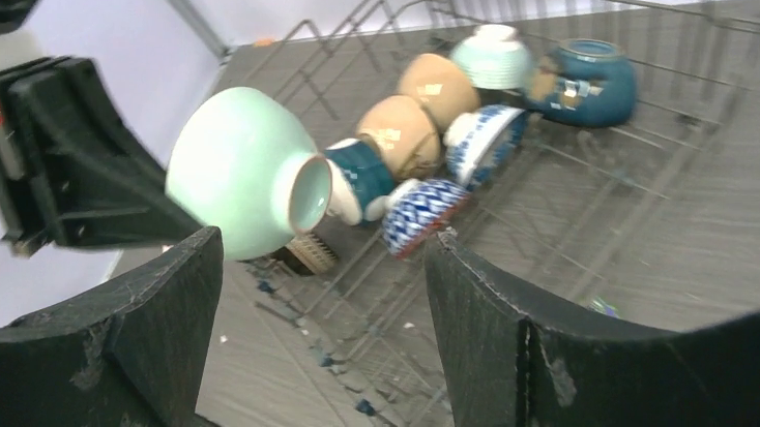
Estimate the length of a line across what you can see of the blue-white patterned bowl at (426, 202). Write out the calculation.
True span ≈ 9.6 cm
Edges: (385, 241), (447, 180)
Apparent span = √((447 - 385)² + (241 - 180)²) = 87 px
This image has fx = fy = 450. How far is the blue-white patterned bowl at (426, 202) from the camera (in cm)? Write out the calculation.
Depth = focal length × true span / apparent span = 450 × 9.6 / 87 = 49.7 cm
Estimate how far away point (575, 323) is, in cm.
7.0
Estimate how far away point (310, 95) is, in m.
0.841
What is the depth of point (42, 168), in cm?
23.1
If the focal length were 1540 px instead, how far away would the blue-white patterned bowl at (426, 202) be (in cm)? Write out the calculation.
Depth = focal length × true span / apparent span = 1540 × 9.6 / 87 = 169.9 cm
